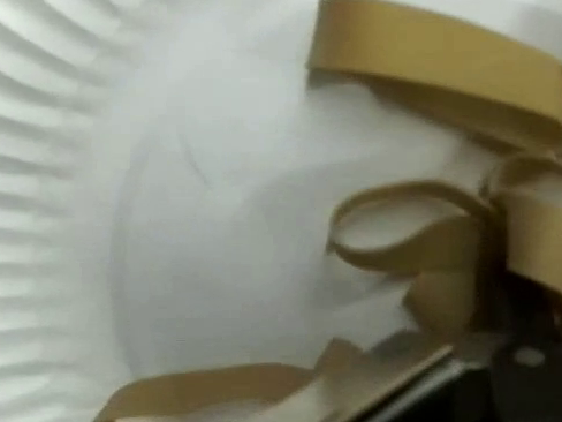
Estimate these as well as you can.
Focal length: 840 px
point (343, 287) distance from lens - 18.1 centimetres
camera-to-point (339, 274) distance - 18.1 centimetres
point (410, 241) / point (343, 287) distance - 1.9 centimetres
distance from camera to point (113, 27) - 17.2 centimetres
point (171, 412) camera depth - 18.9 centimetres
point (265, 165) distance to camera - 17.8 centimetres
